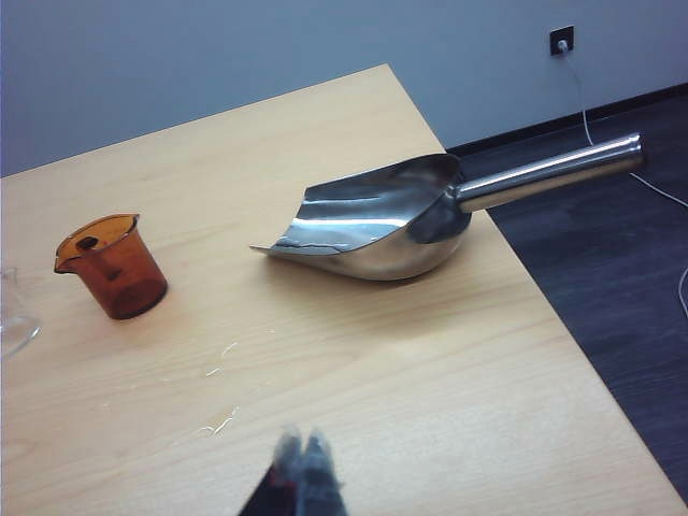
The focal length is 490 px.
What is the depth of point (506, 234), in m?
1.578
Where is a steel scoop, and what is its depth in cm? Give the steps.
Pixel: (395, 237)
Edges: (274, 255), (642, 153)
Apparent size = √((642 − 274)² + (255 − 153)²) = 382 px
Physical size ≈ 23.9 cm
Depth = focal length × physical size ÷ apparent size = 490 × 23.9 ÷ 382 = 30.7 cm
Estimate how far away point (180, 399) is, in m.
0.292
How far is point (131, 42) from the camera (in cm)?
150.7
